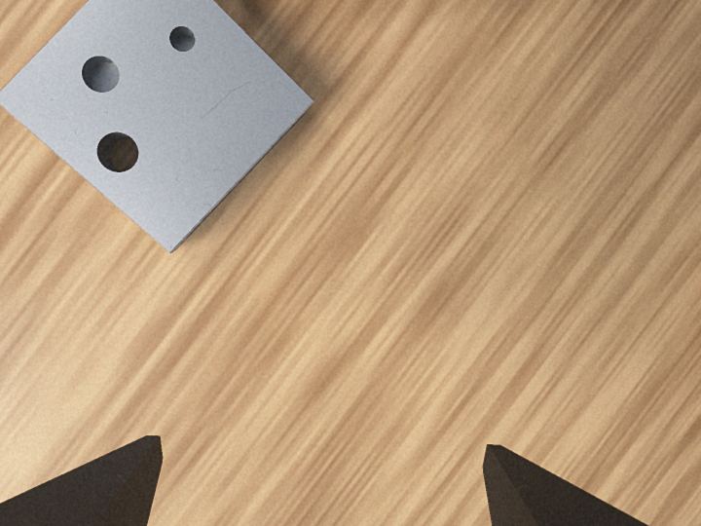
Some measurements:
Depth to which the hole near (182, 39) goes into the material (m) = 0.010 m
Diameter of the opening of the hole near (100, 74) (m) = 0.010 m
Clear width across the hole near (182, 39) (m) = 0.007 m
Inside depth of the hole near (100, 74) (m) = 0.008 m
